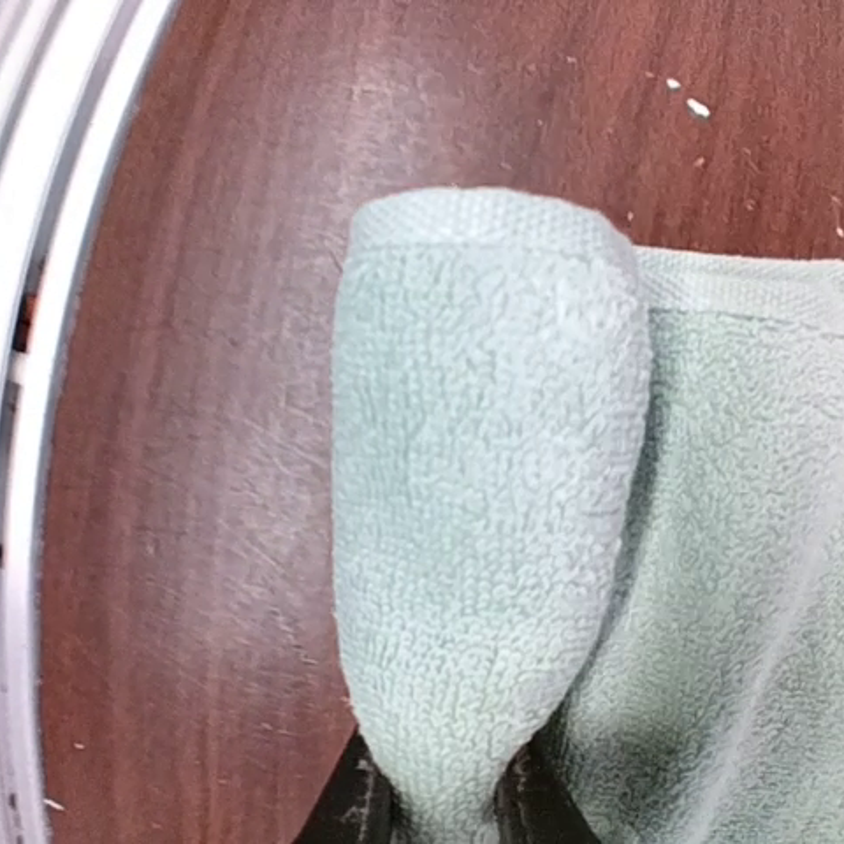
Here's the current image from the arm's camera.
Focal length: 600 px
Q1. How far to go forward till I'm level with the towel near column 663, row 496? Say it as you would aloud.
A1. Three centimetres.

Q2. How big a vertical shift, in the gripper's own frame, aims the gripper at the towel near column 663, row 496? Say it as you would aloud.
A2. Three centimetres up.

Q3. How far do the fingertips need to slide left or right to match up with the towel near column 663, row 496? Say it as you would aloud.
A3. Four centimetres right.

